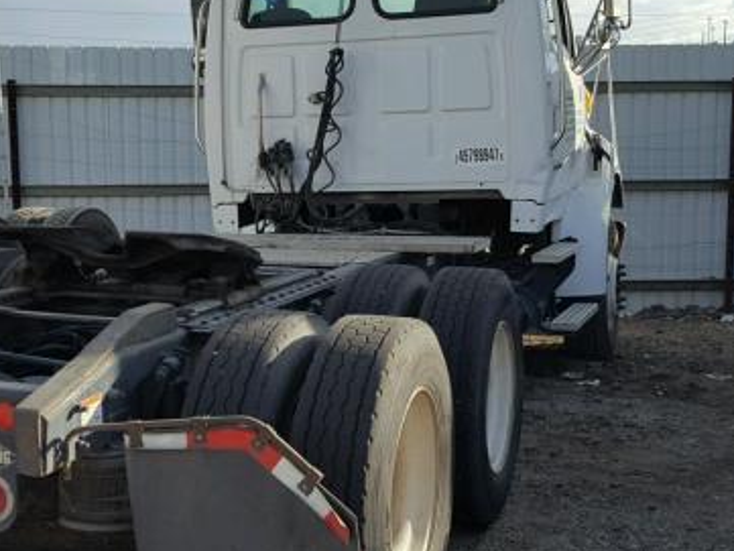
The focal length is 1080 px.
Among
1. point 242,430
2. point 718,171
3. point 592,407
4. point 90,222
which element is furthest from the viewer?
point 718,171

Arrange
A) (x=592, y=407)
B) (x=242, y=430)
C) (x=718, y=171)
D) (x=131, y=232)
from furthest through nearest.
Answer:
(x=718, y=171) > (x=592, y=407) > (x=131, y=232) > (x=242, y=430)

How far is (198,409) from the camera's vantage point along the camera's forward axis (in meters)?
3.22

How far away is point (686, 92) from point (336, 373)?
9.30 m

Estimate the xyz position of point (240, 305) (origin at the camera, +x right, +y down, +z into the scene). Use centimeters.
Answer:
(-51, 12, 431)

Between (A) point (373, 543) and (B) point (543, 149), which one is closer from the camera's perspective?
(A) point (373, 543)

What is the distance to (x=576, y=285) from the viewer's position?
804 cm

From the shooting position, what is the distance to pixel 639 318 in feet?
38.8

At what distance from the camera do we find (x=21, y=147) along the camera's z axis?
10673mm

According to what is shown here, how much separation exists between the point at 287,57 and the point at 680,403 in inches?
142

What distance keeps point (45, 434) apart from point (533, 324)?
4663mm

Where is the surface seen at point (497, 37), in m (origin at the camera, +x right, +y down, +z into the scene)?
(0.76, -1.40, 6.42)

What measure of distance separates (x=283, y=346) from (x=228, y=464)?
63cm

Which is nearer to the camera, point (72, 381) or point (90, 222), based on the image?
point (72, 381)

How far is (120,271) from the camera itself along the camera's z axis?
4.43 m

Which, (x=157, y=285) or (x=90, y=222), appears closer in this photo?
(x=157, y=285)

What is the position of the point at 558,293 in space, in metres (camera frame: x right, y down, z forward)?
(1.40, 0.13, 8.10)

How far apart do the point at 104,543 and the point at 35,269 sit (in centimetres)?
119

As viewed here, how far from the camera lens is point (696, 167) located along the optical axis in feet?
38.7

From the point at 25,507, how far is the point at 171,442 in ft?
2.08

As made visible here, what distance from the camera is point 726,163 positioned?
1182 cm

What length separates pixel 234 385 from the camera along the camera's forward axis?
325cm

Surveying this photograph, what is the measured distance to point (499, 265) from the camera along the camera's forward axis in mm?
7059
